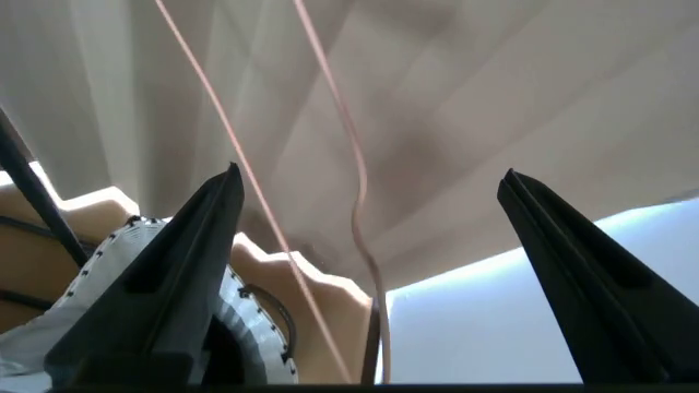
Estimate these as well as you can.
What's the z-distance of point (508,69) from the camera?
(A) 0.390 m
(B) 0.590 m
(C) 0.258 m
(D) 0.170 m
(A) 0.390 m
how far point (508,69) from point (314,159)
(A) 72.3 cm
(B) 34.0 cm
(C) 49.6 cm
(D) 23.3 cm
(B) 34.0 cm
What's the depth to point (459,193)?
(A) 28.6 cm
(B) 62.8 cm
(B) 62.8 cm
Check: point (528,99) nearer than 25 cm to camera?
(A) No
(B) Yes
(A) No
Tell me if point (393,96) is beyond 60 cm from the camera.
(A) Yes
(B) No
(B) No
